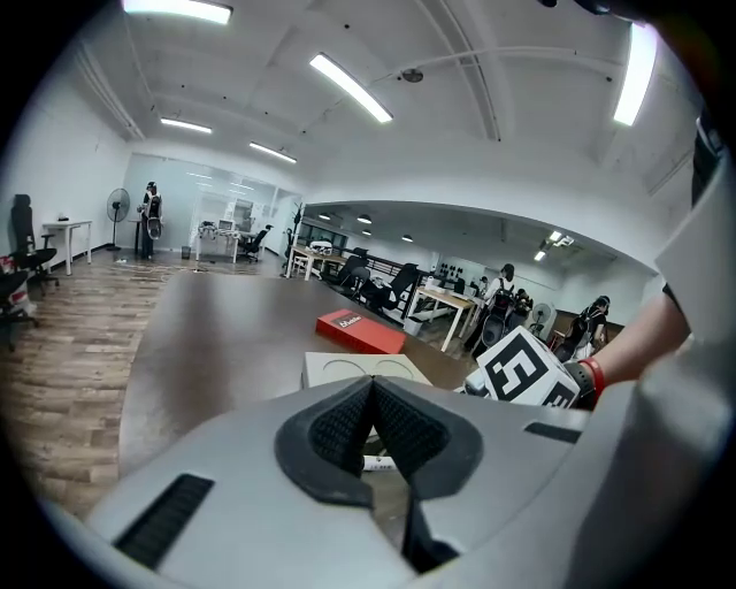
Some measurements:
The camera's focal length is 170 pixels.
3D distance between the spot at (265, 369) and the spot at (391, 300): 2.3 m
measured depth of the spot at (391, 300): 2.5 m
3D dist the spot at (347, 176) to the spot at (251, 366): 4.5 m
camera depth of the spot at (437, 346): 2.4 m
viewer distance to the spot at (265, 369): 0.3 m
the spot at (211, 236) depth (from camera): 2.9 m
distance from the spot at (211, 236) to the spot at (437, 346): 5.0 m
